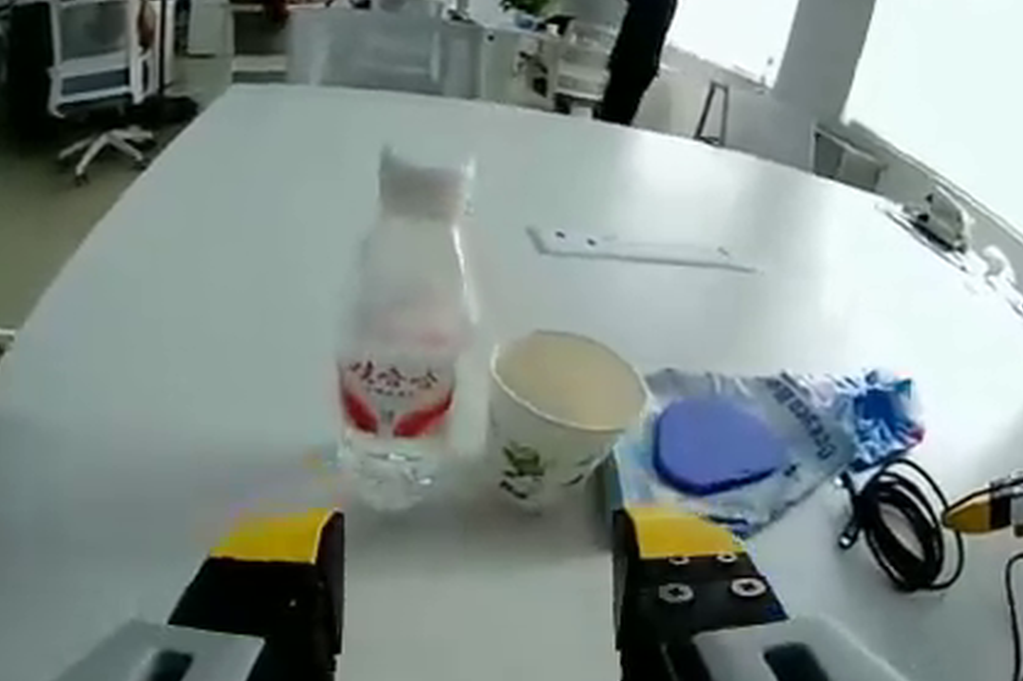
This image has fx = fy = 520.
Prompt: How much jaw opening does the paper cup require? In centimeters, please. Leave out the unit.
Response: 6.8

Prompt: From this vantage point, how far off is the paper cup? In centimeters, please. Leave out the unit.
Response: 25.8

